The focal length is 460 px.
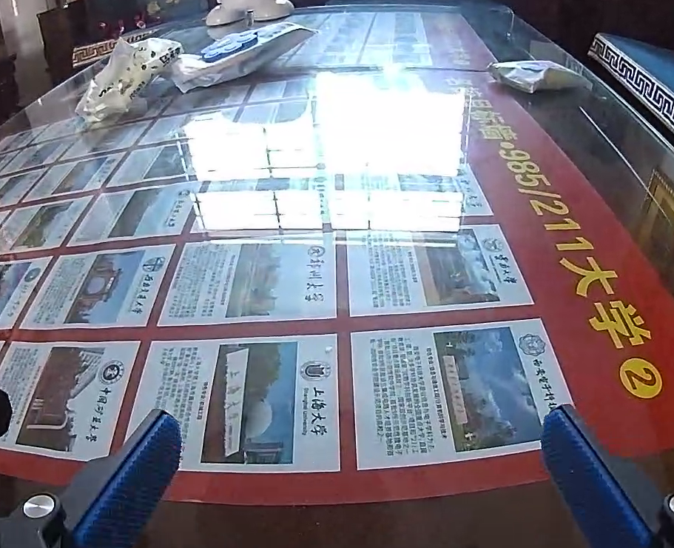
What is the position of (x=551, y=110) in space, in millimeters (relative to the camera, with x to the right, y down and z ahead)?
(230, -179, 431)

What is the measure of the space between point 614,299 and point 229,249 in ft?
0.757

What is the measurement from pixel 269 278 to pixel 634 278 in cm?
21.8

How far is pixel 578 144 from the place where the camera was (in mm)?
367

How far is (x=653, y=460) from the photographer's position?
5.82 inches

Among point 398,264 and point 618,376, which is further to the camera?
point 398,264

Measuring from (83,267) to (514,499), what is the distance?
0.287 meters

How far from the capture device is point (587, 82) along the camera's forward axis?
0.489 metres

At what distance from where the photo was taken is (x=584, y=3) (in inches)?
47.53

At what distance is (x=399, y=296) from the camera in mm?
236

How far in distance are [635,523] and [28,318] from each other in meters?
0.312

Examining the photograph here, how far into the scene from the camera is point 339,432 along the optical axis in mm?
180

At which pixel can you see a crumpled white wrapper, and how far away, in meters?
(123, 76), 0.493 meters

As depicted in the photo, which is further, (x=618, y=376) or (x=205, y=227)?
(x=205, y=227)

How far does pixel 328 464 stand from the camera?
169mm

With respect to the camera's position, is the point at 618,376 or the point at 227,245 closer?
the point at 618,376

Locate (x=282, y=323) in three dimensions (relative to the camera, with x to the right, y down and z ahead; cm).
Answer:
(-2.7, 2.5, 22.8)

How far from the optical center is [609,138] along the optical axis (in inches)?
14.86

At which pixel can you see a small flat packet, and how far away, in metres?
(534,74), 0.462 metres
